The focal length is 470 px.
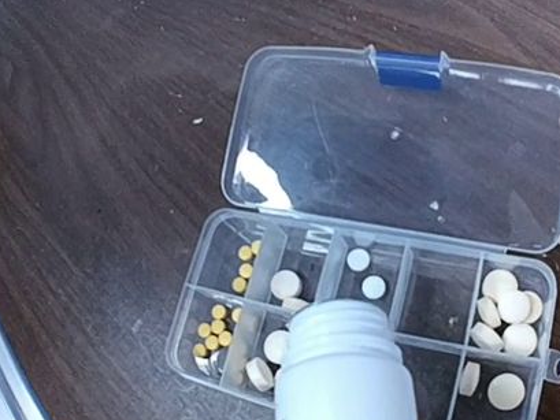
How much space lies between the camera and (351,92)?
17.5 cm

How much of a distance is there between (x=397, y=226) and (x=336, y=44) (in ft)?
0.342

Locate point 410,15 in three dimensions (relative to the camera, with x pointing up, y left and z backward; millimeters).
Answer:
(97, -62, -211)

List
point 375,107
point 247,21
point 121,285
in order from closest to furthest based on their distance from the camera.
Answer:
1. point 375,107
2. point 121,285
3. point 247,21

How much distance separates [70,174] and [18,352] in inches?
3.93

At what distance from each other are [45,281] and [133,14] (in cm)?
18.3

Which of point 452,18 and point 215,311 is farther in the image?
point 452,18

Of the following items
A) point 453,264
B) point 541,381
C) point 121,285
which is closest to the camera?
point 541,381

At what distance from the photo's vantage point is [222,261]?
0.602 feet

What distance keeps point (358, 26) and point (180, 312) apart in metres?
0.157

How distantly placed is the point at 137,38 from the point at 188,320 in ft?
0.613

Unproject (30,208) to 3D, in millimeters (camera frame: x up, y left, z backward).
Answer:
(2, 146, -246)

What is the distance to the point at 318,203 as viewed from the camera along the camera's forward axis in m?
0.174

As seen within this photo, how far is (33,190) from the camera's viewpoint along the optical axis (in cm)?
25.2

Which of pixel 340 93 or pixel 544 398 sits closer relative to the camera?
pixel 544 398

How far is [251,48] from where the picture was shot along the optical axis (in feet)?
0.771

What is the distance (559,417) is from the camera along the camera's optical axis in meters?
0.123

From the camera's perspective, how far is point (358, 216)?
6.65 inches

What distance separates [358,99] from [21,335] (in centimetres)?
20.1

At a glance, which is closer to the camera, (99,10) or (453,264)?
(453,264)

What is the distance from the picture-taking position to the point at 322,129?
0.180m

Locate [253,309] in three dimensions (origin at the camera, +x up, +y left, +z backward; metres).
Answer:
(-0.035, 0.009, -0.160)

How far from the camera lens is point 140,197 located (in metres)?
0.218
